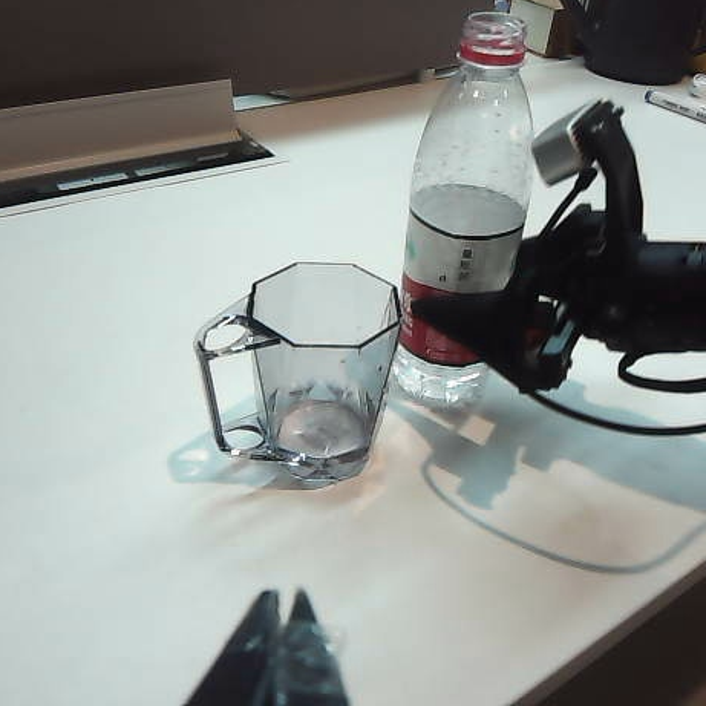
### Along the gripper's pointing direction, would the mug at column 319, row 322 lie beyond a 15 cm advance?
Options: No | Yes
Yes

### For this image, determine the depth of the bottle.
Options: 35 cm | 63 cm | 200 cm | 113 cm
35 cm

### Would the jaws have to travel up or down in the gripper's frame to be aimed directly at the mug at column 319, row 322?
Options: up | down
down

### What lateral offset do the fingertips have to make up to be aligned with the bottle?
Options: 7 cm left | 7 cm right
7 cm right

